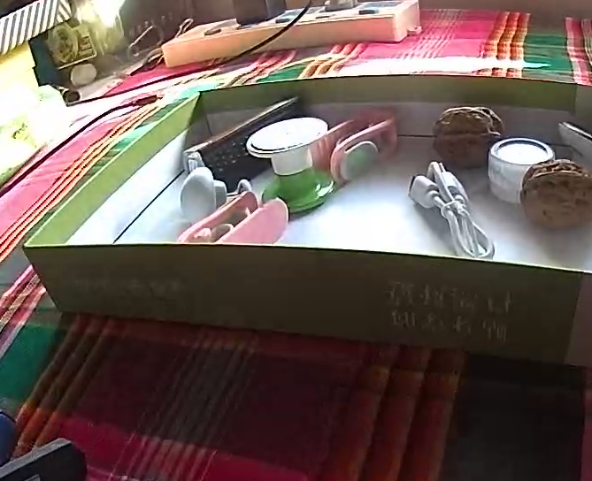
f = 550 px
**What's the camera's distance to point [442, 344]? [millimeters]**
Its depth is about 153 mm.

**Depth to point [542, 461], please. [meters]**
The depth is 0.118 m.

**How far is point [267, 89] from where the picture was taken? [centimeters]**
Roughly 29.1 cm.

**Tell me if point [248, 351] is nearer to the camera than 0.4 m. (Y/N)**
Y.

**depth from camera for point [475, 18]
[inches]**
Somewhere near 19.6 in.

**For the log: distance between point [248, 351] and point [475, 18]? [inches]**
About 17.8 in, straight-line.

